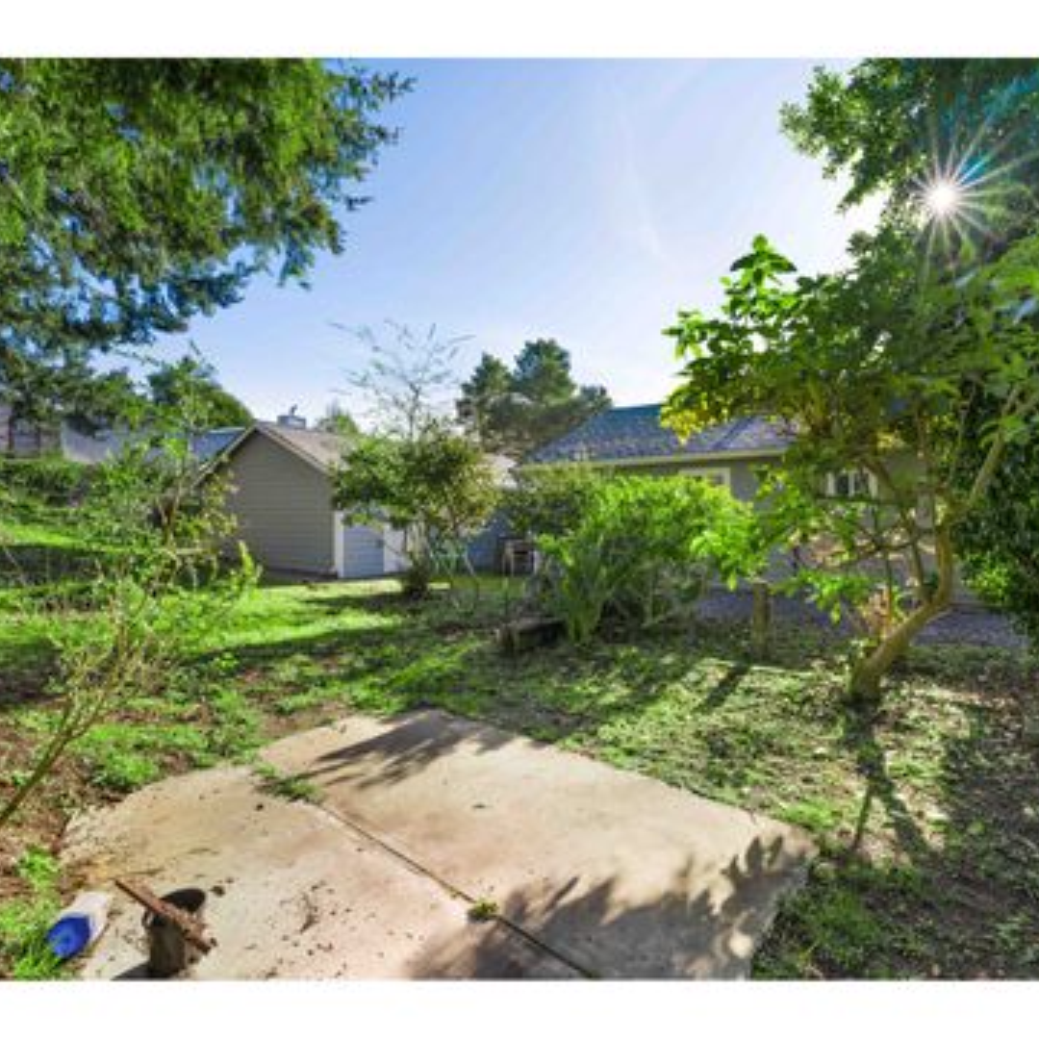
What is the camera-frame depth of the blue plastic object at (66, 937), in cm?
177.1
